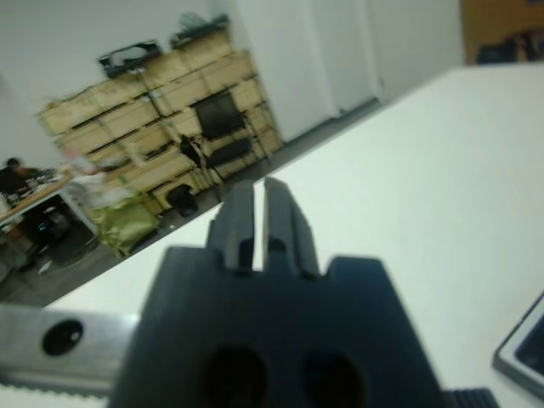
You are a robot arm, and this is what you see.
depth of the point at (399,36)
About 234.2 cm.

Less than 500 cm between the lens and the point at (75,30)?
Yes.

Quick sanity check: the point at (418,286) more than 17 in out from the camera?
No.

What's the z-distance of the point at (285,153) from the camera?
About 286.6 cm.

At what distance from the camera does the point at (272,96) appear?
About 274.1 cm.

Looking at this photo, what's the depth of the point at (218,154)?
About 236.1 cm.

